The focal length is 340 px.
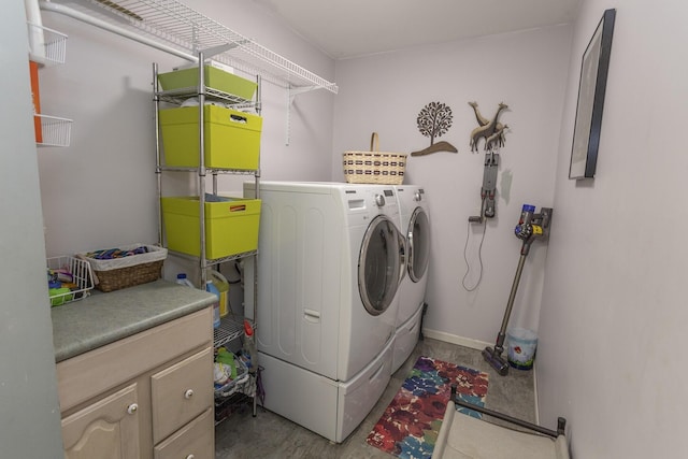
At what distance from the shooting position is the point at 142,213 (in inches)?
68.1

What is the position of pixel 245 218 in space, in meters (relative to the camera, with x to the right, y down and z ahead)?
(-0.51, -0.06, 1.76)

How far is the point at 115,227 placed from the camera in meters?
1.62

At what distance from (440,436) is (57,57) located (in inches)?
75.1

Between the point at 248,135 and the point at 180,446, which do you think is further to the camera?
the point at 248,135

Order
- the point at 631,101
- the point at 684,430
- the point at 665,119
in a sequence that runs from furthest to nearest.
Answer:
the point at 631,101, the point at 665,119, the point at 684,430

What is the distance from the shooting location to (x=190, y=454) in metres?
1.40

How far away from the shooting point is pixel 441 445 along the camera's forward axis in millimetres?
1246

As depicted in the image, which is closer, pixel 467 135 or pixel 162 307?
pixel 162 307

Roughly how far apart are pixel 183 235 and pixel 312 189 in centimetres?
68

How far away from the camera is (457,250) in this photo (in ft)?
9.59

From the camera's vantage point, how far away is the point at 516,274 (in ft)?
8.44

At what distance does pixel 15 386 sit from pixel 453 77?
120 inches

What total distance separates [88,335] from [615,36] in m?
1.93

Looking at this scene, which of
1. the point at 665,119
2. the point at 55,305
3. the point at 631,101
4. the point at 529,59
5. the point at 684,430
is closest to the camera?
the point at 684,430

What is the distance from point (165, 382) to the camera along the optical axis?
1246 millimetres

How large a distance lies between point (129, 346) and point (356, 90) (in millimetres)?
2798

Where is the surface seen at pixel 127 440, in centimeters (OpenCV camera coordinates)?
(-73, 71, 115)

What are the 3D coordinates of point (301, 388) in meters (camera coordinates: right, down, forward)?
(-0.24, 0.89, 1.91)

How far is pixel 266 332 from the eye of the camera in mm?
2039

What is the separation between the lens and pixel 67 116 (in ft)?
4.61

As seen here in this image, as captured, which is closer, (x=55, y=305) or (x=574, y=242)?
(x=55, y=305)

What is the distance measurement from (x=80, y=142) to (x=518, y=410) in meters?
2.81
